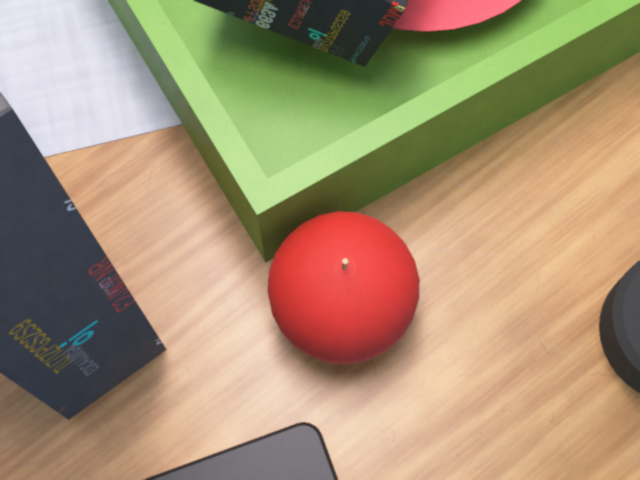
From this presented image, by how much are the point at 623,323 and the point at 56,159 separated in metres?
0.304

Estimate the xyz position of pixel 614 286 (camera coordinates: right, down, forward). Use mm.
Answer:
(147, 23, 547)

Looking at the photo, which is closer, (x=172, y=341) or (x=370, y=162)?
(x=370, y=162)

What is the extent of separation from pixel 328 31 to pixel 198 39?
91 millimetres

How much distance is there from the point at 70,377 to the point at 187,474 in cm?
7.8

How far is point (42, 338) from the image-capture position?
42.6 centimetres

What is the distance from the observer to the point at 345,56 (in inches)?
22.24

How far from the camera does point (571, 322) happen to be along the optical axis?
55.8cm

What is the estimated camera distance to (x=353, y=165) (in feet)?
1.673

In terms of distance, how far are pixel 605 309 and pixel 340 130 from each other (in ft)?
0.545

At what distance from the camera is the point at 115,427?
542 mm

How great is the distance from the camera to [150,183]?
22.91 inches

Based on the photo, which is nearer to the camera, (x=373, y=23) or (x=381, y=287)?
(x=381, y=287)

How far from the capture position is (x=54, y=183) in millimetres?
327

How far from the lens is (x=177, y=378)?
1.803 ft

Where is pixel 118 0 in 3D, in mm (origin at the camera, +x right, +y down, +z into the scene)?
(-103, -123, 564)

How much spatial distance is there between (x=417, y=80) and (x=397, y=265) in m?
0.136

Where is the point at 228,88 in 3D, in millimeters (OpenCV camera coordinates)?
(-50, -82, 596)

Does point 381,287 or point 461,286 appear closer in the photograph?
point 381,287

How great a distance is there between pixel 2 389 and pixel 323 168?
0.198 m

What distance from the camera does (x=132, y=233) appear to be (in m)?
0.573
